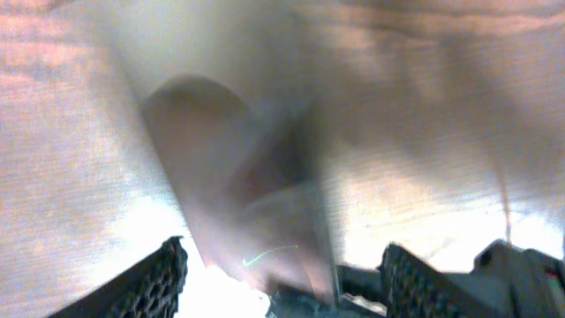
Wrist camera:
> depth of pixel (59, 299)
Roughly 19.9 cm.
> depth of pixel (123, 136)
Roughly 18.9 cm.
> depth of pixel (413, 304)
Roughly 7.7 cm.
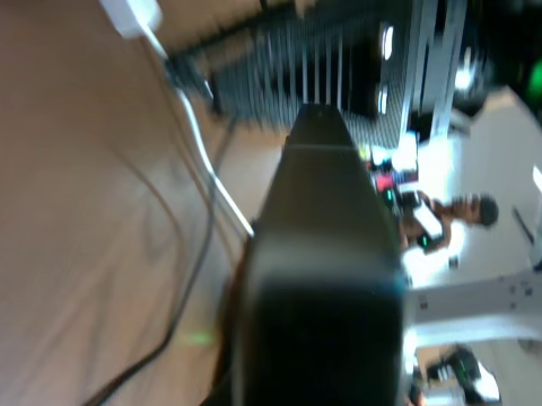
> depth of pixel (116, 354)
Roughly 28.0 cm.
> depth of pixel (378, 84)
Roughly 13.7 cm.
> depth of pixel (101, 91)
Roughly 31.1 cm.
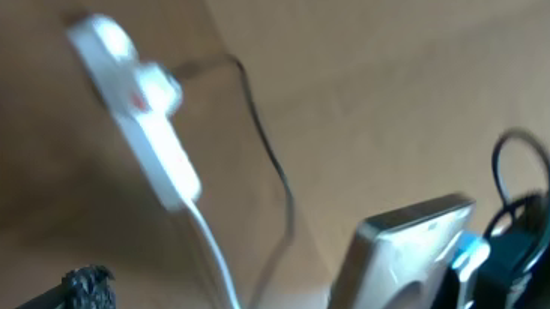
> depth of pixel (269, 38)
Roughly 89.4 cm.
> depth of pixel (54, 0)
Roughly 49.3 cm.
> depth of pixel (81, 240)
Roughly 42.1 cm.
